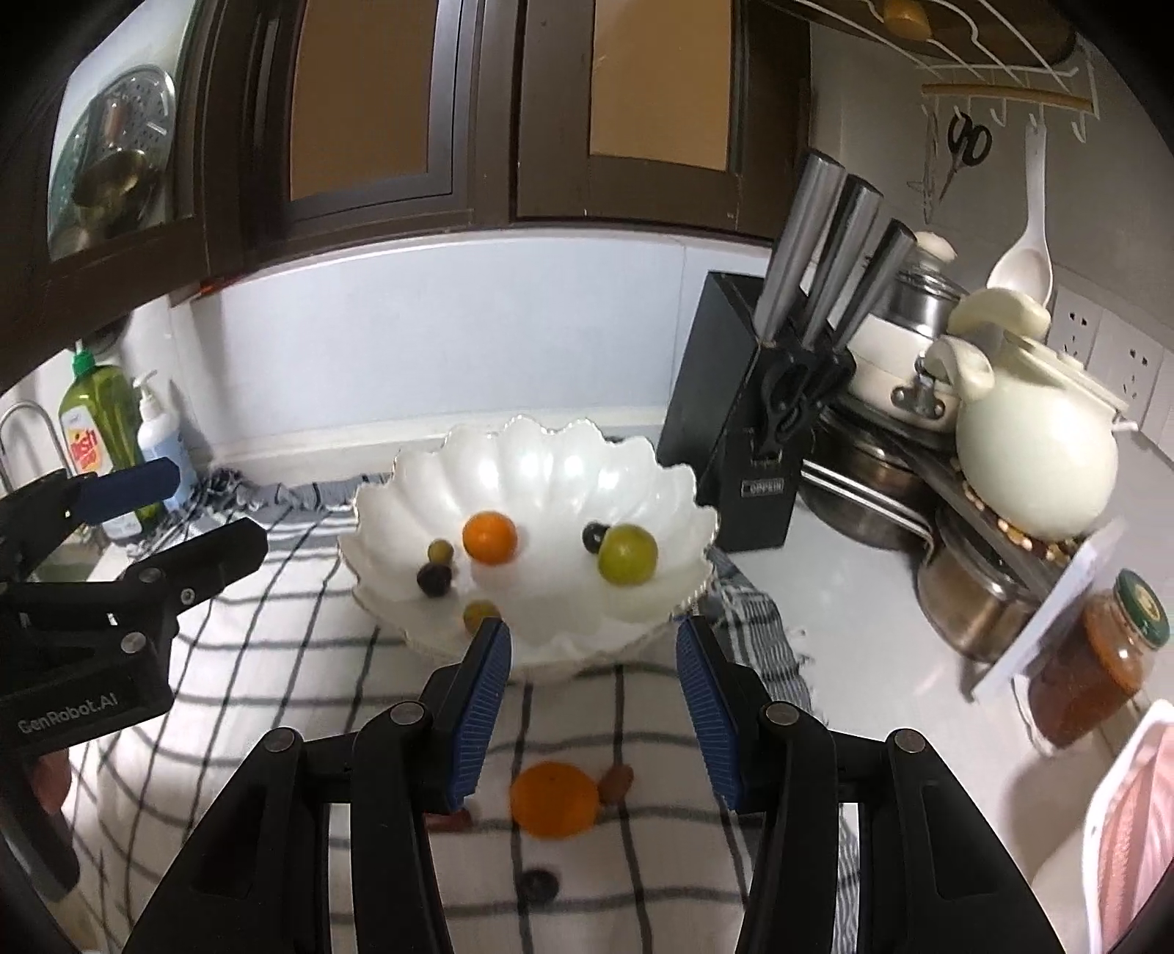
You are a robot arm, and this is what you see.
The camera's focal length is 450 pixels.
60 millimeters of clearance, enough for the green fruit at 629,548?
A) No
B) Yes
B
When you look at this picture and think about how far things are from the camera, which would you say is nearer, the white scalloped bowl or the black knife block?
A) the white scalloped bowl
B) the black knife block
B
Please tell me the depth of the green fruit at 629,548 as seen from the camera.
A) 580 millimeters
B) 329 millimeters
B
